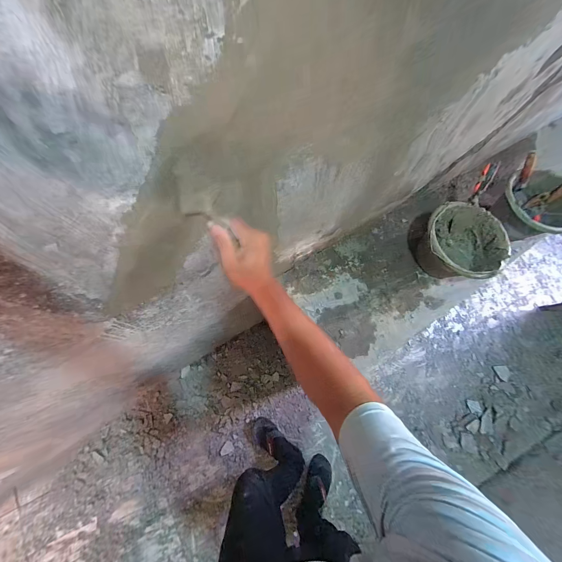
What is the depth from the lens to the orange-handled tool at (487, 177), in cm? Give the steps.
Edges: (499, 162), (472, 197)
Actual span parallel to the image plane ≈ 14.2 cm
Span in pixels = √((499 − 472)² + (197 − 162)²) = 44 px
Focal length ≈ 240 px
Distance from the camera = focal length × actual span / span in pixels = 240 × 14.2 / 44 = 77.5 cm
